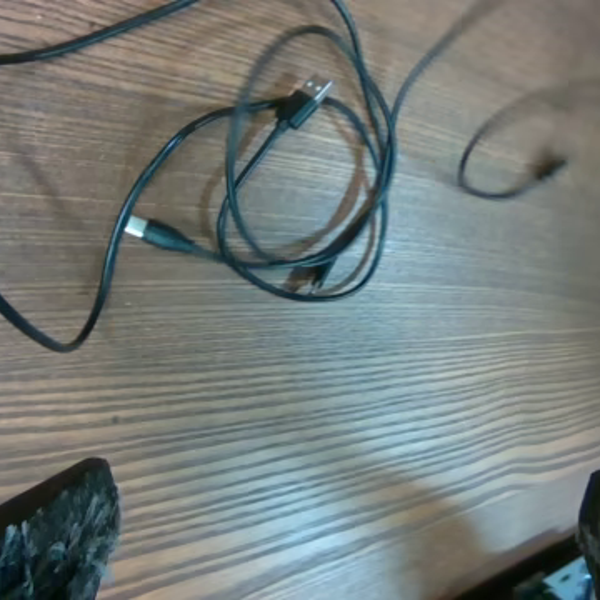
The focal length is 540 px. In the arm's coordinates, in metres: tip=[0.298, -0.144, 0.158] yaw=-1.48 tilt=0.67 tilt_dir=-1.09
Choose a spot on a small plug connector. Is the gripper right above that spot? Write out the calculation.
Small plug connector: pixel (305, 99)
Where the gripper would land: (114, 306)
Error right in the picture ≈ 0.095 m
Error up in the picture ≈ 0.093 m
Picture right, in the arm's axes = (cos(yaw), sin(yaw)) = (cos(-1.48), sin(-1.48)) = (0.091, -0.996)
Picture up, in the arm's axes = (-sin(yaw), cos(yaw)) = (0.996, 0.091)
Move = error right × picture right + error up × picture up = 0.095 × (0.091, -0.996) + 0.093 × (0.996, 0.091) = (0.101, -0.086) m
Goal = tip + move = (0.298, -0.144) + (0.101, -0.086) = (0.399, -0.230) m
Distance to move = √(0.101² + (-0.086)²) = 0.133 m
Lined up (within 0.02 m)? 0.133 ≥ 0.02, so no
